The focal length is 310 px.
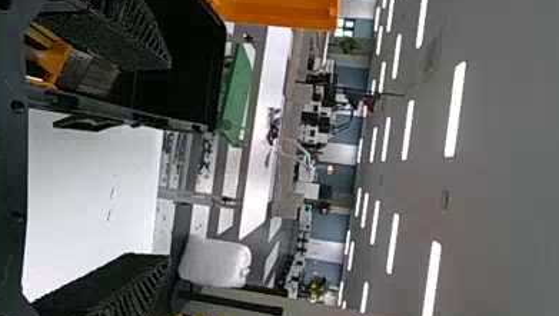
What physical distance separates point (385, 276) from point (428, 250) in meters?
2.458

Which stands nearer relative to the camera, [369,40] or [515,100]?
[515,100]

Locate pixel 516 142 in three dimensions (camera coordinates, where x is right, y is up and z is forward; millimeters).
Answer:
(2124, 141, 2696)

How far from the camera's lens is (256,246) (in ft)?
19.072

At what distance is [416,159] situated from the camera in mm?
5676

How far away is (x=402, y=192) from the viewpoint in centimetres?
630.5

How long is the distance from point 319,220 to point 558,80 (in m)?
11.428

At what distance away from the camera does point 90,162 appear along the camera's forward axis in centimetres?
45.3

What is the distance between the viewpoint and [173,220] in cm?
236.2

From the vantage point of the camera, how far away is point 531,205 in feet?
7.780

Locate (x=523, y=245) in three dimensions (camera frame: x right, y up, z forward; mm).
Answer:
(1948, -696, 2387)

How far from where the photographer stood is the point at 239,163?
3893mm

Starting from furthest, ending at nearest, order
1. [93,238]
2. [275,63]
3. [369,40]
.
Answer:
1. [369,40]
2. [275,63]
3. [93,238]

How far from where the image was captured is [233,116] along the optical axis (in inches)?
111.29

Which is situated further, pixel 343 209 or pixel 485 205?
pixel 343 209

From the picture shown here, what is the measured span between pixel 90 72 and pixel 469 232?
3812mm

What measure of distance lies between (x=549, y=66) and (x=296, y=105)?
563.6 centimetres

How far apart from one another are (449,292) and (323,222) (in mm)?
9736

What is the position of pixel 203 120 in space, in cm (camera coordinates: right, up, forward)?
(-12.1, 6.0, 50.3)

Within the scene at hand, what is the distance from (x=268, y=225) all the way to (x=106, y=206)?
6.413 m

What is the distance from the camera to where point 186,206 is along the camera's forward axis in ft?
8.391

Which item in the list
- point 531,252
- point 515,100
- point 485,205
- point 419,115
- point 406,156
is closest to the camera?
point 531,252

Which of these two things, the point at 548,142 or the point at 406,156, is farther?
the point at 406,156
